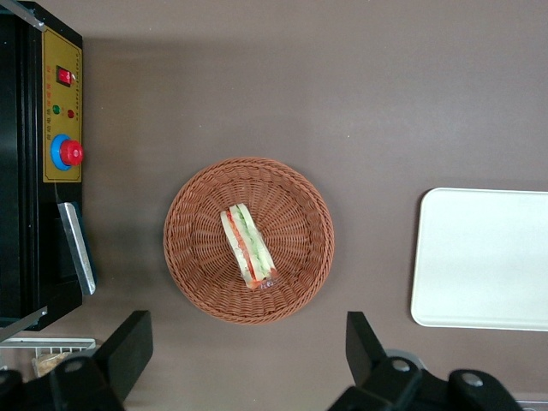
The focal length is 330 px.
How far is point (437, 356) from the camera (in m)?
0.644
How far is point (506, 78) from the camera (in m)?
0.578
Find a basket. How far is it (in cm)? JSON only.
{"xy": [288, 209], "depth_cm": 59.8}
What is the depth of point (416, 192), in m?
0.605
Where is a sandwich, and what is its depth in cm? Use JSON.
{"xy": [253, 259], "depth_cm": 51.8}
